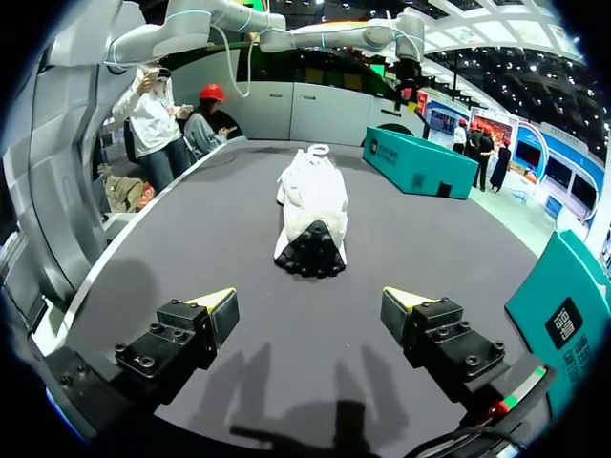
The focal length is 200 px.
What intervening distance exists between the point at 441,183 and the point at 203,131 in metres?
1.77

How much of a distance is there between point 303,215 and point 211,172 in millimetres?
449

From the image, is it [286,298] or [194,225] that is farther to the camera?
[194,225]

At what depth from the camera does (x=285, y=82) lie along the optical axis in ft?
7.04

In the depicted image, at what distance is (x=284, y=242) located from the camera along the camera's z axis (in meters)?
0.26

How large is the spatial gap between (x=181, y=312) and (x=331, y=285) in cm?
18.4

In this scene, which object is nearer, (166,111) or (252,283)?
(252,283)

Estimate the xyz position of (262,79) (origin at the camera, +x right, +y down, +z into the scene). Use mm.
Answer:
(-622, -1811, 2117)

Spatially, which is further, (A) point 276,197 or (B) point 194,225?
(A) point 276,197

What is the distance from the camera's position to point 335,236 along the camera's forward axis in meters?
0.23

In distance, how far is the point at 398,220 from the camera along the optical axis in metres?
0.38

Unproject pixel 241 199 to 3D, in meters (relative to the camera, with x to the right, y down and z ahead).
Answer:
(-0.141, -0.040, 0.397)

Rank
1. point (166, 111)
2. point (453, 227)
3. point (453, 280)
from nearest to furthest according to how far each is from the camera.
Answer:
1. point (453, 280)
2. point (453, 227)
3. point (166, 111)

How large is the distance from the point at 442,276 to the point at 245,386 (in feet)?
0.93

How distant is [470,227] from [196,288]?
55.9 centimetres

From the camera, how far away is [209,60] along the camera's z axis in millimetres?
1806

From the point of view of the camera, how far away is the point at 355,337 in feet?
0.56

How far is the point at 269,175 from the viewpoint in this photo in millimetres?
537

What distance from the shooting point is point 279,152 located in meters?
0.78

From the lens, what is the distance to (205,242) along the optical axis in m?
0.27

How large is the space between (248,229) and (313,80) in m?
2.62

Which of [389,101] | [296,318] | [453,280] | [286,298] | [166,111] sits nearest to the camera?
[296,318]

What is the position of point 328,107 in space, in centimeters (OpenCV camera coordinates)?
(24.7, -147.7, 237.3)
